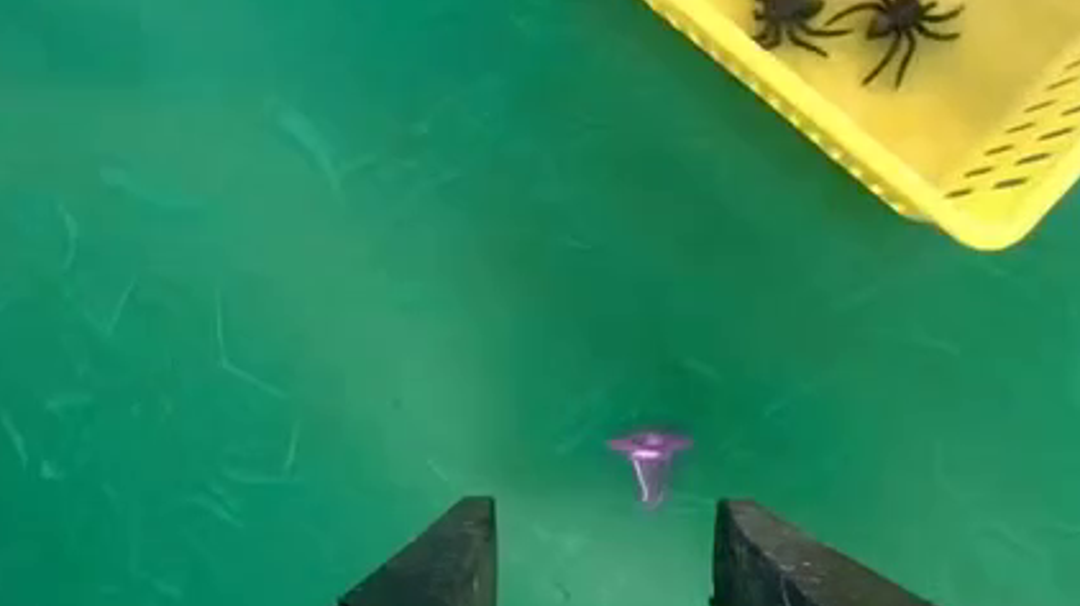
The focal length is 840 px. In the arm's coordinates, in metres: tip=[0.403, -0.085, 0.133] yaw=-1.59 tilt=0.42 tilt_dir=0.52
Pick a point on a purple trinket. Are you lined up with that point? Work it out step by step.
Purple trinket: pixel (646, 456)
Spot straight below the gripper: (692, 470)
Error right in the picture ~ -0.013 m
Error up in the picture ~ 0.004 m
Picture right, in the arm's axes = (cos(yaw), sin(yaw)) = (cos(-1.59), sin(-1.59)) = (-0.019, -1.000)
Picture up, in the arm's axes = (-sin(yaw), cos(yaw)) = (1.000, -0.019)
Move = error right * picture right + error up * picture up = -0.013 * (-0.019, -1.000) + 0.004 * (1.000, -0.019) = (0.004, 0.013) m
New position = tip + move = (0.403, -0.085) + (0.004, 0.013) = (0.407, -0.072) m
Distance to move = sqrt(0.004**2 + 0.013**2) = 0.014 m
Lined up (within 0.02 m)? 0.014 < 0.02, so yes
